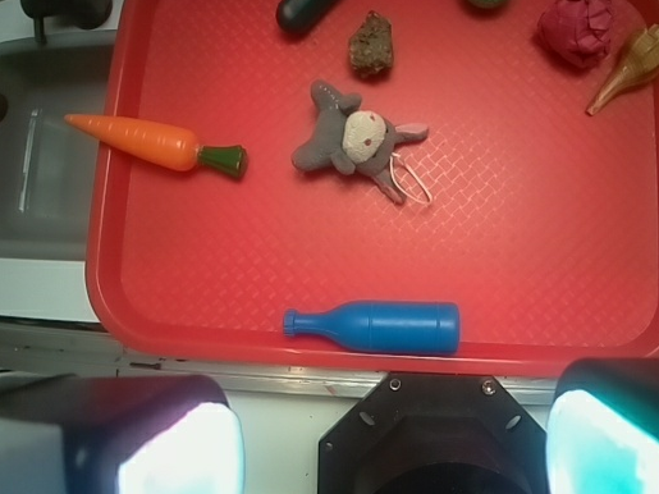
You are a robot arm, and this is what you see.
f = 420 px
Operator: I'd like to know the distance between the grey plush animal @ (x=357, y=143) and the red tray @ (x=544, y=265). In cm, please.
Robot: Around 15.0 cm, point to point.
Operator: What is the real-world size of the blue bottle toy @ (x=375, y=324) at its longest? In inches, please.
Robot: 4.4 in.
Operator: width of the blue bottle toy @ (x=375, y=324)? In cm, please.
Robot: 3.1 cm wide.
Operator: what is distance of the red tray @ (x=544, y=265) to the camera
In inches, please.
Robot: Its depth is about 11.3 in.
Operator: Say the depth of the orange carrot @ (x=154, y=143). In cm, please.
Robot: Close to 27.8 cm.
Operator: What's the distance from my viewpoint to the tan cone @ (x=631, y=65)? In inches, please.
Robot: 11.2 in, roughly.
